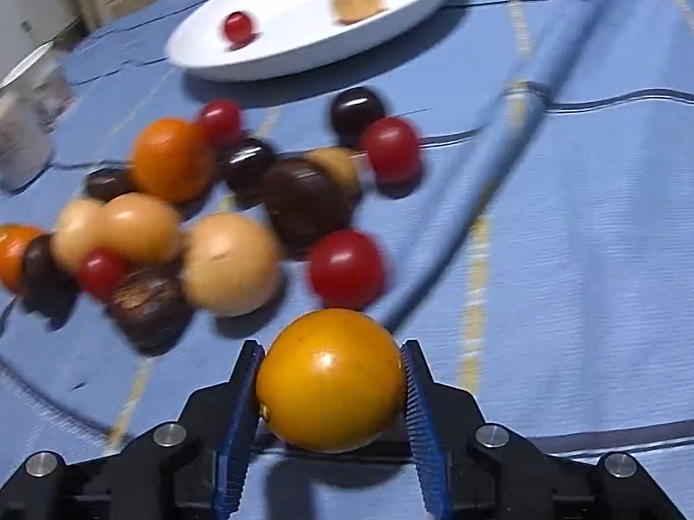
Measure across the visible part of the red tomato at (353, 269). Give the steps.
Physical size ~ 2.6 cm
Edge pixels: (307, 269), (384, 269)
Size in the image = 384 - 307 = 77 px
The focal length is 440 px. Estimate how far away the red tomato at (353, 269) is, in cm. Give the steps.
Depth = focal length * physical size / size in the image = 440 * 2.6 / 77 = 14.9 cm
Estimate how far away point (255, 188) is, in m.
0.215
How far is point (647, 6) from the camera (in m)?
0.220
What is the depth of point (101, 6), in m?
1.302
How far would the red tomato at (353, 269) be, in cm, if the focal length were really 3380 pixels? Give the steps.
Depth = focal length * physical size / size in the image = 3380 * 2.6 / 77 = 114.1 cm
